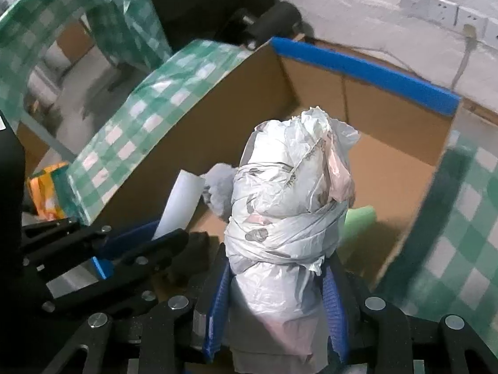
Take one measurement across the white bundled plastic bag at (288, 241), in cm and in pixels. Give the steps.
True span ≈ 4.2 cm
Opposite edges: (225, 231), (335, 249)
Span in pixels = sqrt((335 - 225)^2 + (249 - 231)^2) = 111 px
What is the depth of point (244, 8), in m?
0.815
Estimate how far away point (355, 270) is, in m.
0.247
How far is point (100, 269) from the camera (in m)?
0.188
